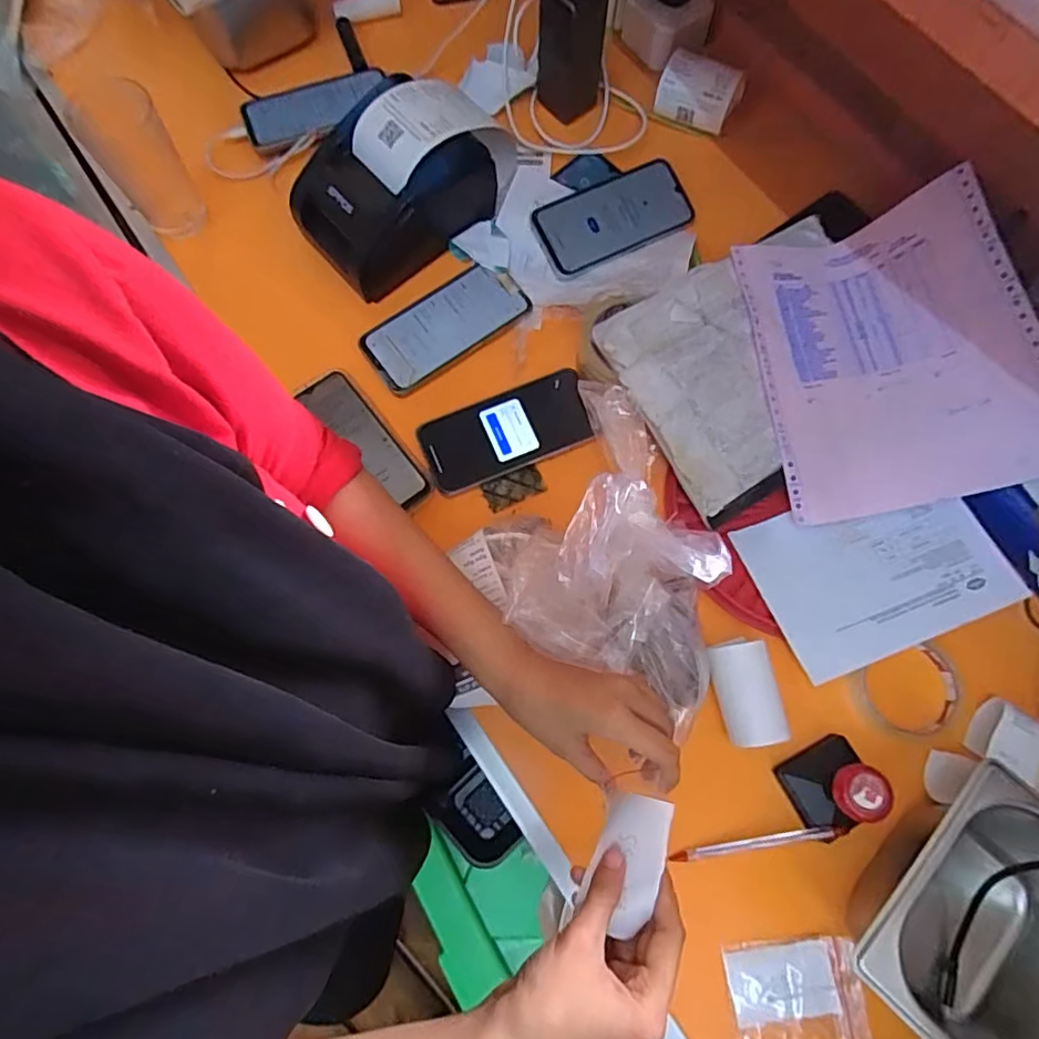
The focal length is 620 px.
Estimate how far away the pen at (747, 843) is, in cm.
49.4
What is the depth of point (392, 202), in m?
0.564
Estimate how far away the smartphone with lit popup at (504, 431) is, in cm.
59.9
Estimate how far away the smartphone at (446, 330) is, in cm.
62.7
